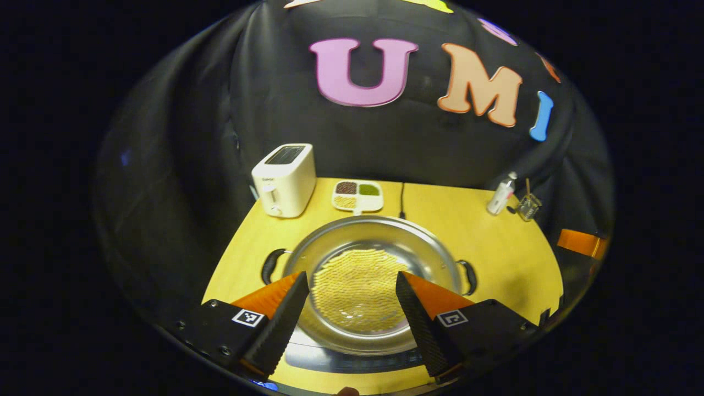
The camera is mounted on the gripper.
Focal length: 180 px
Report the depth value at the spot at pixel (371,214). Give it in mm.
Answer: about 496 millimeters
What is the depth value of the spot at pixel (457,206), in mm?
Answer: about 527 millimeters
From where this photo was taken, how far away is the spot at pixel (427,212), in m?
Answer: about 0.506 meters
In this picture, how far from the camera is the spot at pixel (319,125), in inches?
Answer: about 20.0 inches
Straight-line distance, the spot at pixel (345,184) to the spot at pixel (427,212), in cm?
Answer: about 28.8 centimeters
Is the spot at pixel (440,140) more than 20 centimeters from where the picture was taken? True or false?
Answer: true
